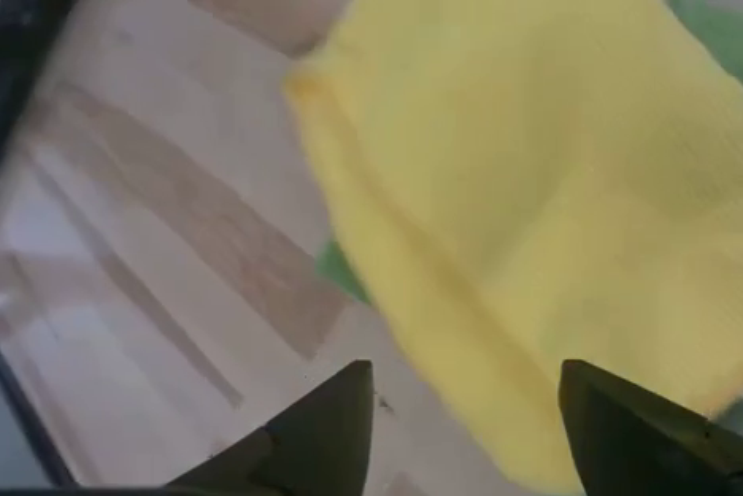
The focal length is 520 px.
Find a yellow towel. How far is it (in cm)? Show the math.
Position in the image: (575, 239)
Endpoints: (379, 310), (735, 79)
Size in pixels = sqrt((735 - 379)**2 + (310 - 79)**2) = 424 px
Physical size ~ 13.6 cm
Distance = focal length * physical size / size in pixels = 520 * 13.6 / 424 = 16.7 cm
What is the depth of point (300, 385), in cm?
28.0
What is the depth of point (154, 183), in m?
0.365
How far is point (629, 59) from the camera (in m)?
0.165
